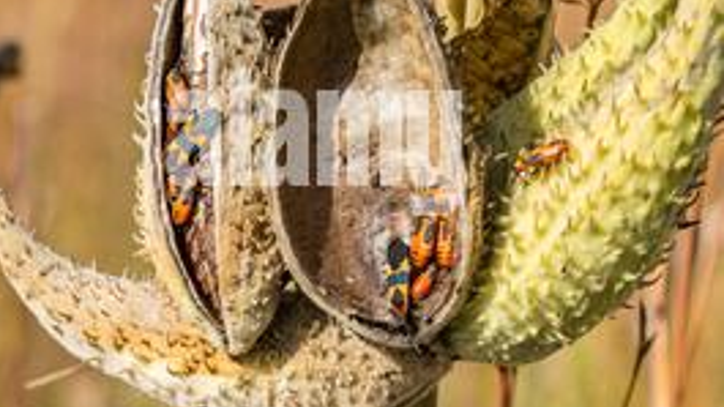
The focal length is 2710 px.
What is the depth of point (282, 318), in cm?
42.4
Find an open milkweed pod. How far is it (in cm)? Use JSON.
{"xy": [405, 64], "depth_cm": 41.7}
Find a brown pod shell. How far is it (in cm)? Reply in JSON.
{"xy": [370, 137], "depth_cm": 41.6}
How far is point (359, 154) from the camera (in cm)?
41.6
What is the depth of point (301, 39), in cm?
41.5
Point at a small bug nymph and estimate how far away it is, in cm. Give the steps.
Location: (397, 277)
Endpoints: (397, 239), (402, 318)
Apparent span = √((402 - 397)² + (318 - 239)²) = 79 px
Physical span ≈ 1.2 cm
Distance = focal length · physical span / apparent span = 2710 · 1.2 / 79 = 41.2 cm
